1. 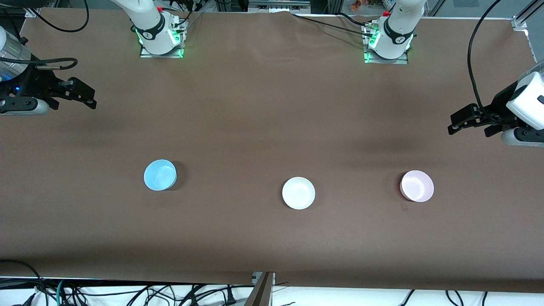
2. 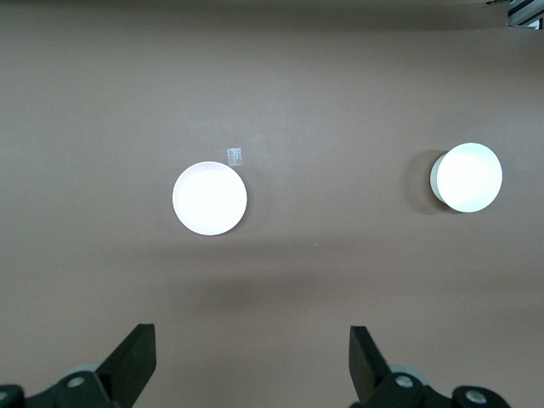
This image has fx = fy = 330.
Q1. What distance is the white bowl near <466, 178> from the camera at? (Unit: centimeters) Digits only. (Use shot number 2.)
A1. 57.6

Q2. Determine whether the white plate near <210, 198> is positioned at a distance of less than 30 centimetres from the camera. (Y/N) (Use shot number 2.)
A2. N.

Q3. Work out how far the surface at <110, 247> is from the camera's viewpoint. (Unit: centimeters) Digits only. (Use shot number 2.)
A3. 56.7

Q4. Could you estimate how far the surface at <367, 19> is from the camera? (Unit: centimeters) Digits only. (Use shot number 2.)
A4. 56.5

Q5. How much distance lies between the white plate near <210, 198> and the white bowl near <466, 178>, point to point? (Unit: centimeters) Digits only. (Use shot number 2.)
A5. 45.1

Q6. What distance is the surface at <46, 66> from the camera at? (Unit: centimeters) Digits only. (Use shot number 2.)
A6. 53.6

